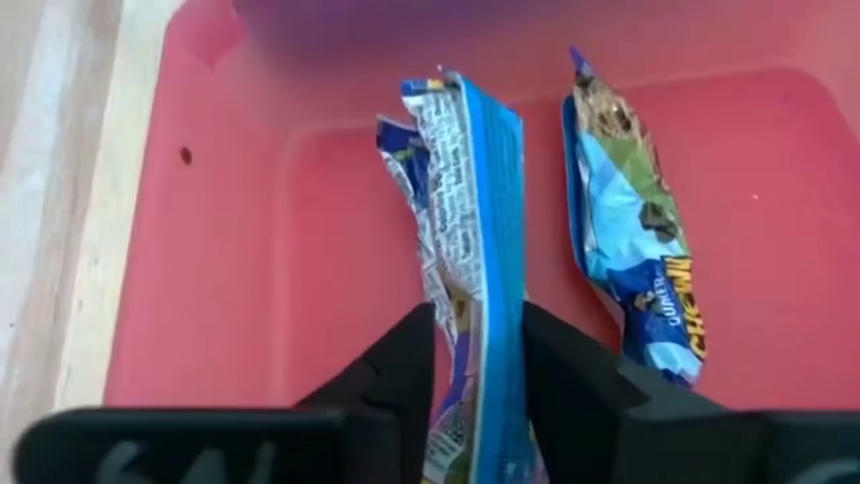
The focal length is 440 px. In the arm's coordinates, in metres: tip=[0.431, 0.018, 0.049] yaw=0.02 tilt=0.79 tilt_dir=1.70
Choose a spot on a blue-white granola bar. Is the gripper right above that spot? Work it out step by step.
Blue-white granola bar: at (472, 256)
Spot straight below the gripper: (474, 317)
Error right in the picture ~ 0.000 m
Error up in the picture ~ 0.009 m
Picture right, in the arm's axes = (cos(yaw), sin(yaw)) = (cos(0.02), sin(0.02)) = (1.000, 0.020)
Picture up, in the arm's axes = (-sin(yaw), cos(yaw)) = (-0.020, 1.000)
Move = error right * picture right + error up * picture up = 0.000 * (1.000, 0.020) + 0.009 * (-0.020, 1.000) = (0.000, 0.009) m
Goal = tip + move = (0.431, 0.018) + (0.000, 0.009) = (0.431, 0.027) m
Distance to move = sqrt(0.000**2 + 0.009**2) = 0.009 m
Lined up (within 0.02 m)? 0.009 < 0.02, so yes
